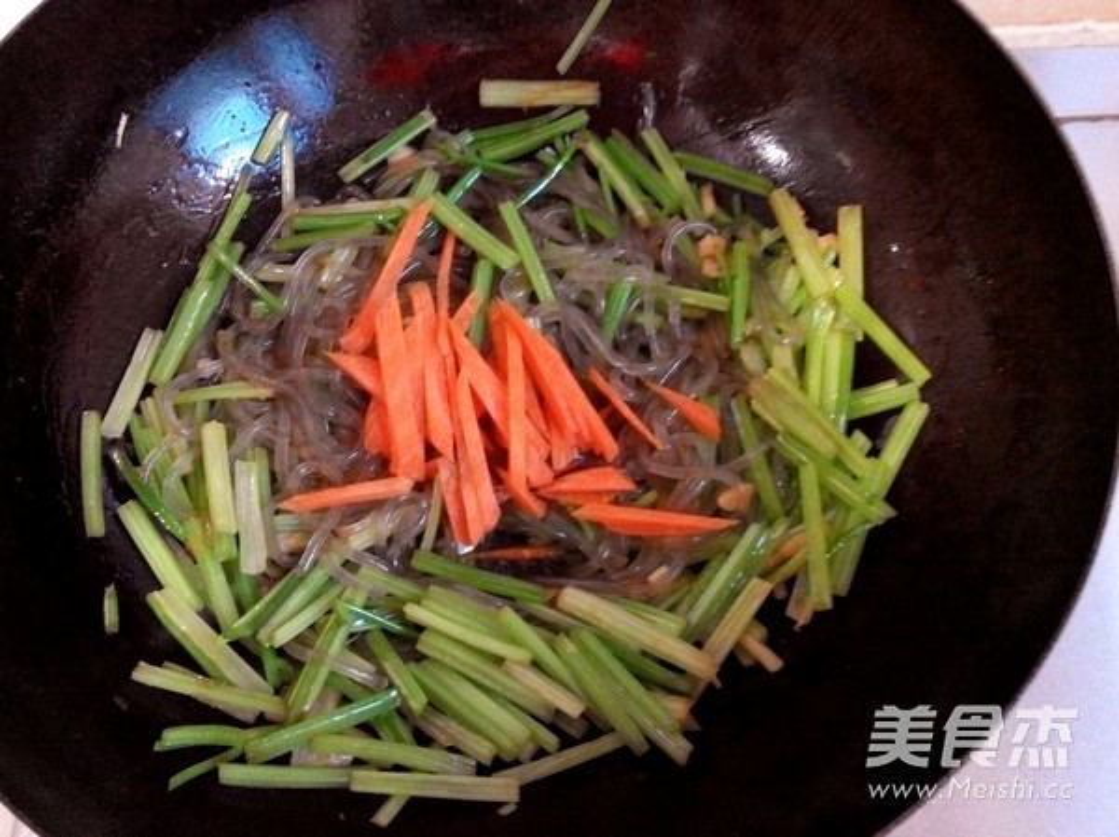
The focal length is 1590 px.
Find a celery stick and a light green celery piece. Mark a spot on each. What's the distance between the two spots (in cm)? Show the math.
Celery stick: at (396, 754), depth ≈ 42.6 cm
Light green celery piece: at (435, 785), depth ≈ 42.0 cm
Difference in the image plane ≈ 1.3 cm
Depth difference = 42.6 - 42.0 = 0.6 cm
Distance = √(difference in the image plane² + depth difference²) = √(1.3² + 0.6²) = 1.4 cm
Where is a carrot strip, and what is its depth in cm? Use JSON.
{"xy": [398, 392], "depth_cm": 44.3}
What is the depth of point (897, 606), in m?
0.428
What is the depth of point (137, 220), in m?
0.462
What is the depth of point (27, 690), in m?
0.412
